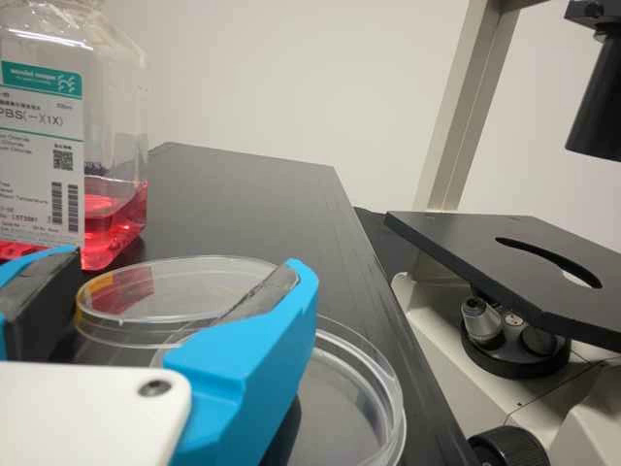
<question>How far is point column 163, row 21 from where the picture was taken, in centimetres?</question>
<answer>82.6 centimetres</answer>
<question>how far between point column 521, row 333 and point column 163, row 21
Report lengths in centimetres.</question>
<answer>83.1 centimetres</answer>
<question>How far apart are point column 260, row 126 and point column 569, row 366 in real space, point to point, in centimetres?</question>
<answer>72.5 centimetres</answer>
<question>Which one is more distant from the lens: point column 260, row 126 or point column 85, row 268?</question>
<answer>point column 260, row 126</answer>
<question>Give me the depth of point column 183, row 16. Report lengths in centimetres.</question>
<answer>82.2 centimetres</answer>
<question>Give me the range from the camera to point column 521, row 333. Report lengths in centimetres.</question>
<answer>30.8 centimetres</answer>
